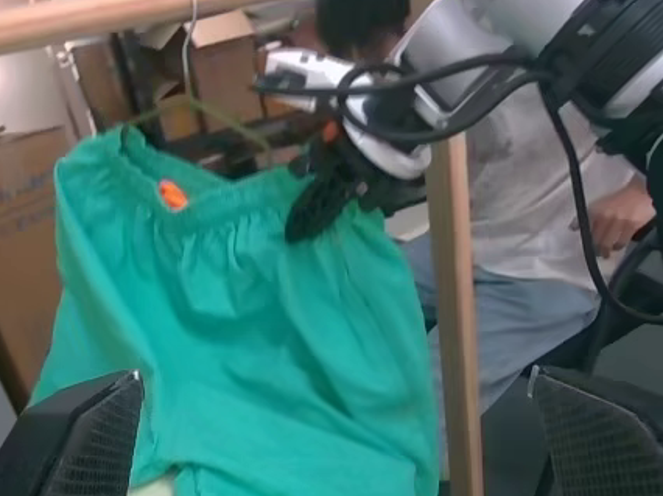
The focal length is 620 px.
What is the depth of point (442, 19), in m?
0.32
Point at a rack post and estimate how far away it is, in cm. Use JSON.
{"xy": [458, 347], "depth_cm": 68.9}
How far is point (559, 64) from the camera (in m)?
0.30
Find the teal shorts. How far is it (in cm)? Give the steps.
Pixel: (245, 347)
Edges: (52, 339), (431, 380)
Size in the image = sqrt((431 - 52)^2 + (380 - 339)^2) = 381 px
Actual size: about 29.2 cm
Depth = focal length * actual size / size in the image = 620 * 29.2 / 381 = 47.5 cm
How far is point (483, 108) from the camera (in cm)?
31.4
